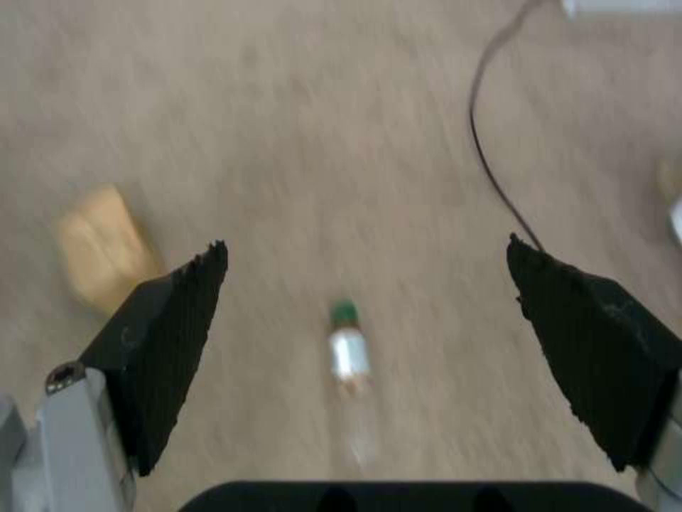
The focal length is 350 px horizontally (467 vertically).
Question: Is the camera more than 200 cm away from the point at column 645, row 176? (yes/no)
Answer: No

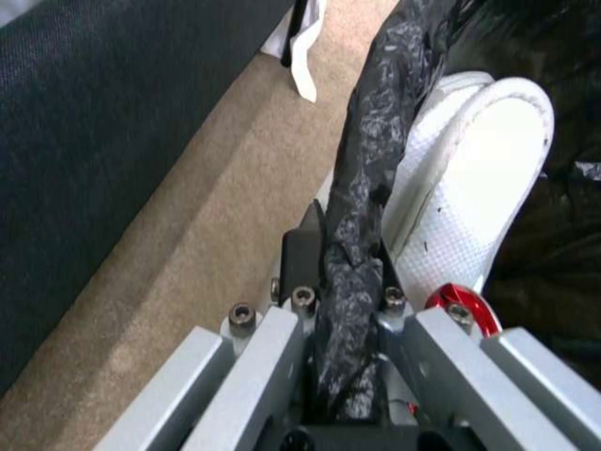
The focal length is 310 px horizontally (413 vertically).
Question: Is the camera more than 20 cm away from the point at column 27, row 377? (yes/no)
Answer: Yes

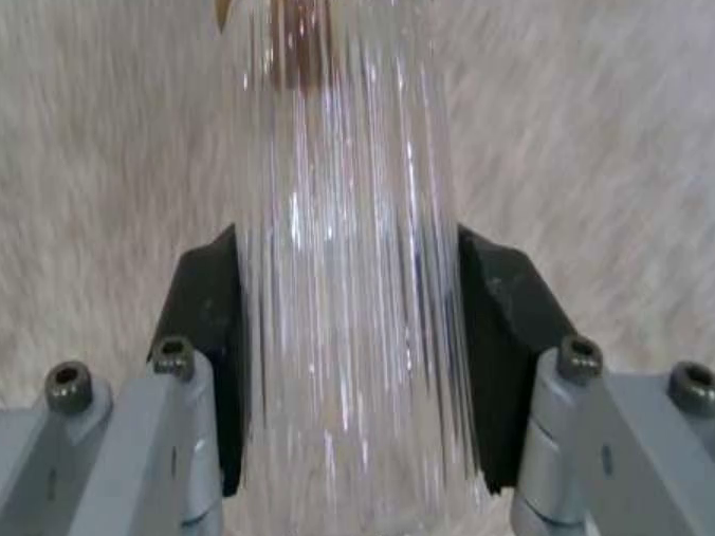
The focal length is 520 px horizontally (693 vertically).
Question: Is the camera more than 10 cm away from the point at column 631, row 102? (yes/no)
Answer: Yes

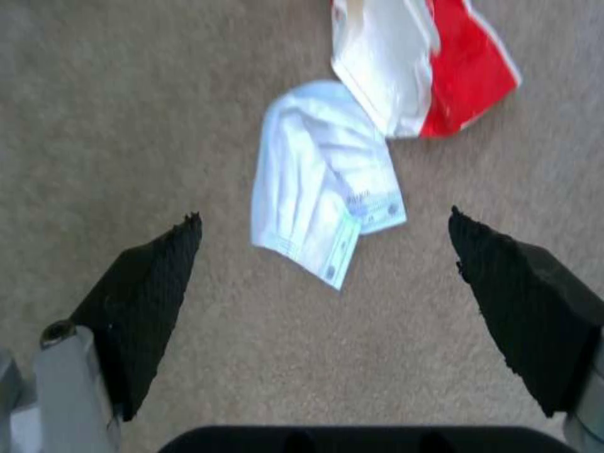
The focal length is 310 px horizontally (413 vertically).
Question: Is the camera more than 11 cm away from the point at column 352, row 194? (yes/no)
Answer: Yes

